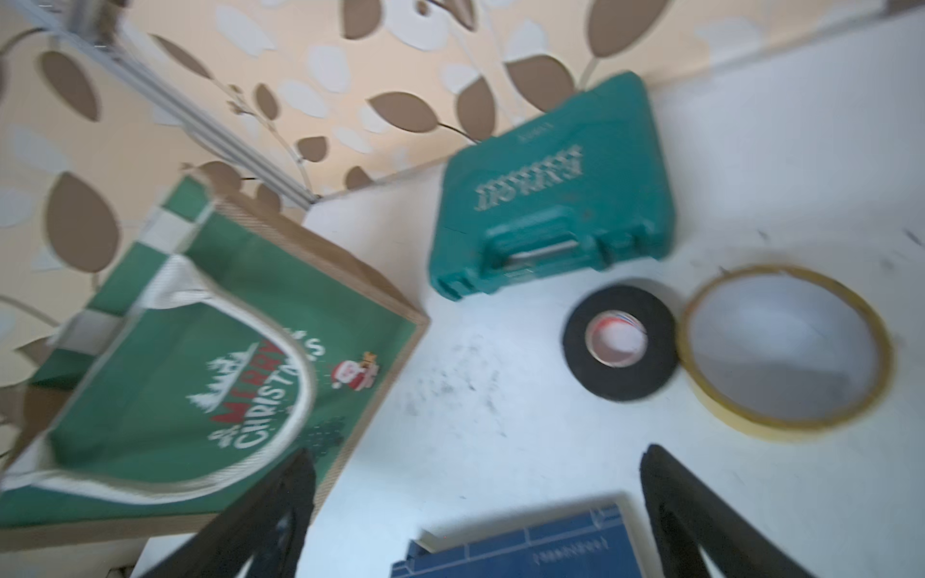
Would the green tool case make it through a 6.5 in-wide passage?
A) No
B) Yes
A) No
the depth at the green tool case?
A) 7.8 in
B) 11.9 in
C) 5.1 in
B) 11.9 in
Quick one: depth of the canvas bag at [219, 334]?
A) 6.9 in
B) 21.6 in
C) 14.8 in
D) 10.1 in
D) 10.1 in
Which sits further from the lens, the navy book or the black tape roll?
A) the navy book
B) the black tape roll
B) the black tape roll
